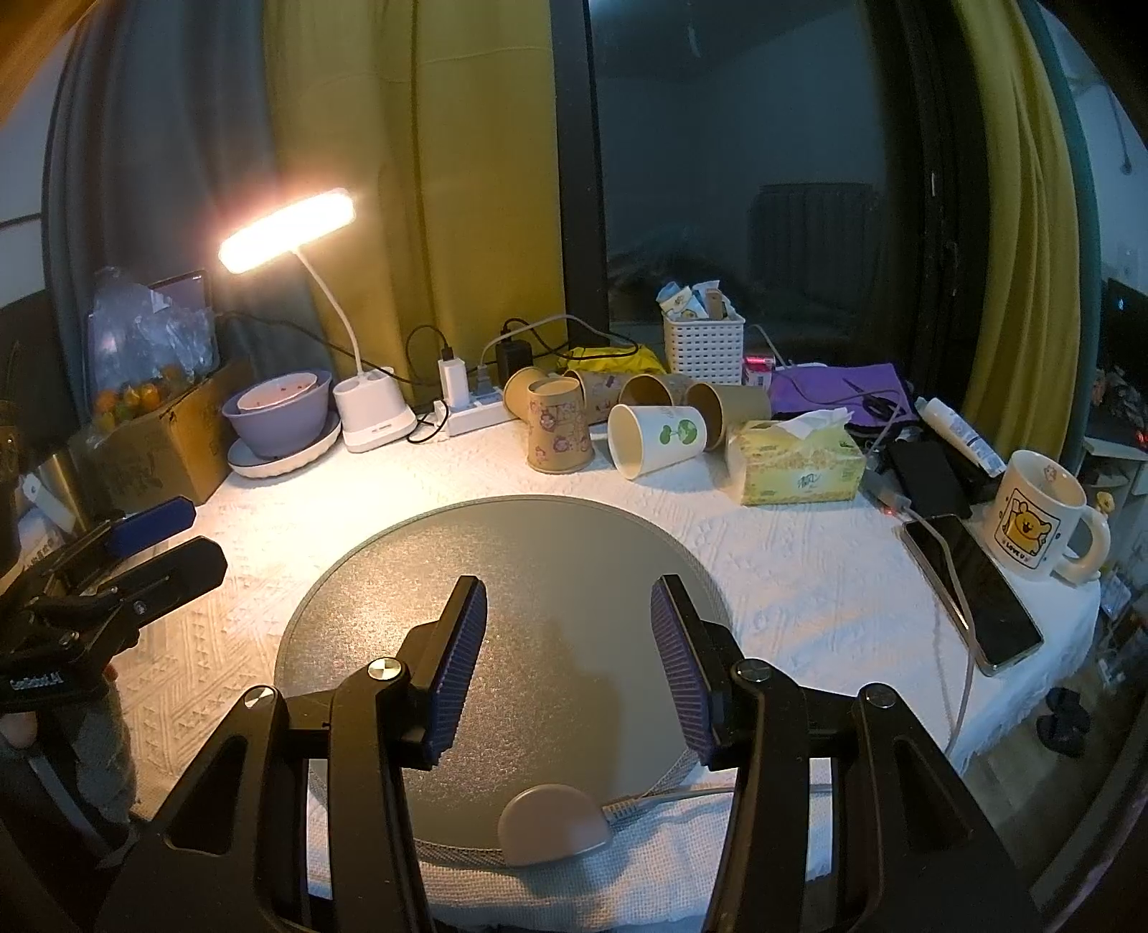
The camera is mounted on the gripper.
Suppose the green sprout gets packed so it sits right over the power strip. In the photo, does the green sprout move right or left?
Left
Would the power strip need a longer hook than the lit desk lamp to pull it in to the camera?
Yes
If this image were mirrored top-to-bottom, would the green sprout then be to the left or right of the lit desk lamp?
Right
